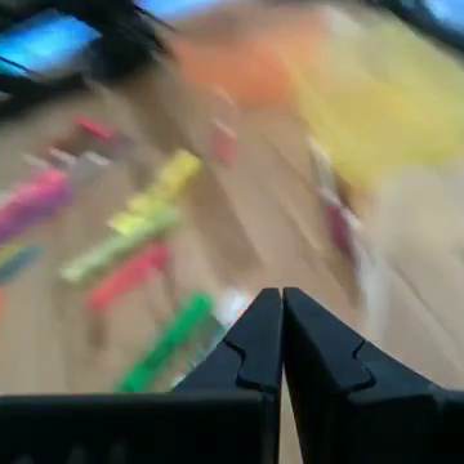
Query: In the camera image, with column numbers increasing rightward, does the pink marker at <150, 259> have a smaller or larger column number than the gripper?
Result: Smaller.
Query: A person stands in front of the camera, facing it. Which of their hands, right or left, is farther from the pink marker at <150, 259>?
Result: Left.
